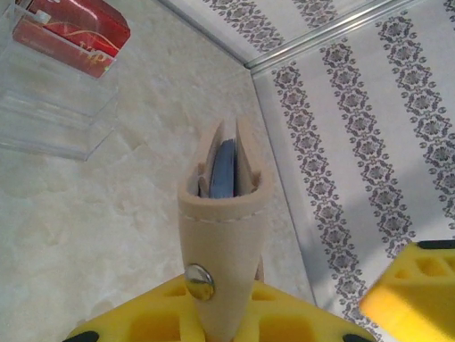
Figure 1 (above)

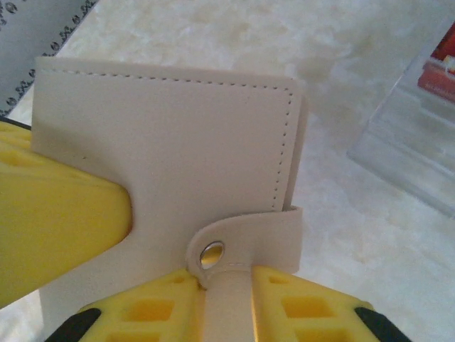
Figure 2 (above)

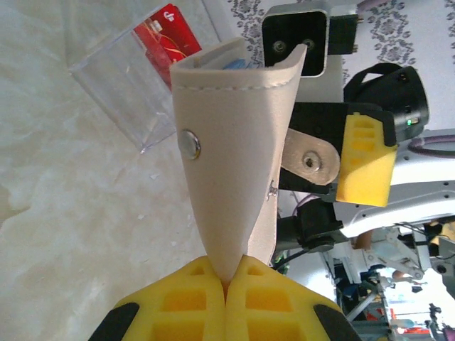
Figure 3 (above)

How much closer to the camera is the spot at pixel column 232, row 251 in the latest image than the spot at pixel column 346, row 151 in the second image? 0.200 metres
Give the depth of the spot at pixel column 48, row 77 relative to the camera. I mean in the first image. 0.321 metres
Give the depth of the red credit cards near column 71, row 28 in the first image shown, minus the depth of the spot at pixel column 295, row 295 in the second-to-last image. 0.210 metres
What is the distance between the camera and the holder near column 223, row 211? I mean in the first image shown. 0.058 metres
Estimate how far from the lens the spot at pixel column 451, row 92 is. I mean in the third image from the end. 0.747 metres
